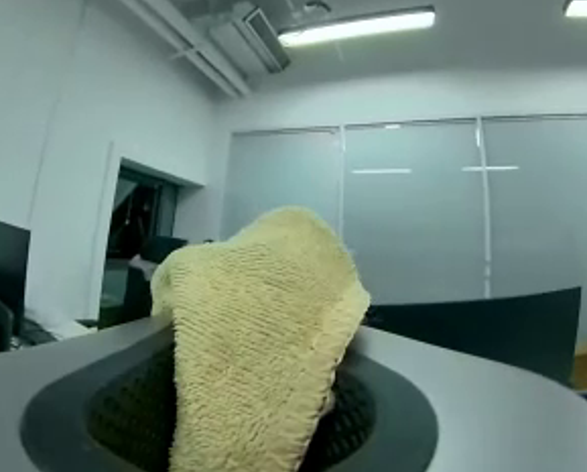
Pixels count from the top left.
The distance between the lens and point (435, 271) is 2.5 m.
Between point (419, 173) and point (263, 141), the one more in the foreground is point (419, 173).
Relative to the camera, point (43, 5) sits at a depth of 1.2 m.
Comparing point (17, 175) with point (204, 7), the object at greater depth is point (204, 7).
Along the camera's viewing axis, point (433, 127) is 2.5 m out.
